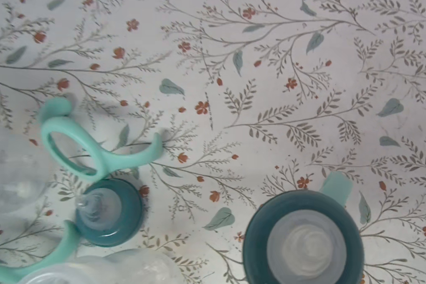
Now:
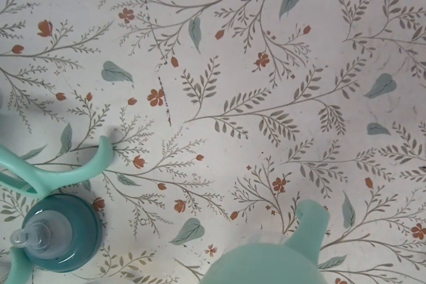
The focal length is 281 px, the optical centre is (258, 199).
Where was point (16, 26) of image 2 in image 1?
[97, 50]
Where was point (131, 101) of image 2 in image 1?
[181, 109]
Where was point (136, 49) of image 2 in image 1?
[189, 71]
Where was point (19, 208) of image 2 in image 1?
[74, 190]
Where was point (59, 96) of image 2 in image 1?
[123, 102]
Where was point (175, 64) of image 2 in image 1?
[219, 84]
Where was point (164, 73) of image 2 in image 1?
[210, 89]
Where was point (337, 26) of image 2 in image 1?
[352, 61]
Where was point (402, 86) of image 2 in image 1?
[408, 108]
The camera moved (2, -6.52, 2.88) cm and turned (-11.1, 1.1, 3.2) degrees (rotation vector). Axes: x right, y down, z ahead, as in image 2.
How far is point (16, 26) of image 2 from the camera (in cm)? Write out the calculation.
Match in image 1: (97, 50)
Lens distortion: small, but non-square pixels can throw off triangulation
Depth by eye ≈ 27.5 cm
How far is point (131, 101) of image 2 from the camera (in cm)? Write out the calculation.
Match in image 1: (181, 109)
Lens distortion: small, but non-square pixels can throw off triangulation
Depth by eye ≈ 27.3 cm
